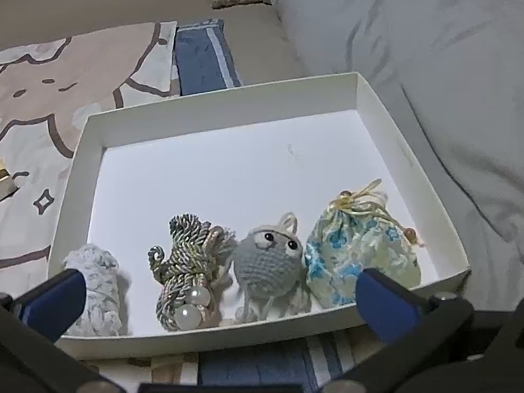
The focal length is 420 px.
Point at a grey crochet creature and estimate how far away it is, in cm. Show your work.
Location: (266, 261)
Edge pixels: (234, 272), (302, 262)
Apparent size = sqrt((302 - 234)^2 + (272 - 262)^2) = 69 px
Actual size ≈ 5.1 cm
Depth = focal length * actual size / apparent size = 420 * 5.1 / 69 = 31.0 cm
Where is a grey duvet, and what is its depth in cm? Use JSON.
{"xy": [513, 56], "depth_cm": 30.7}
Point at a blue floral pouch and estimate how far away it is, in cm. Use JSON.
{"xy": [354, 236], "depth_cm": 33.5}
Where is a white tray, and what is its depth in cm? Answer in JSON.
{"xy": [238, 157], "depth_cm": 45.1}
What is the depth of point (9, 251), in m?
0.394
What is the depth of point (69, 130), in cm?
53.5
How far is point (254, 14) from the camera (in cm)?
79.7
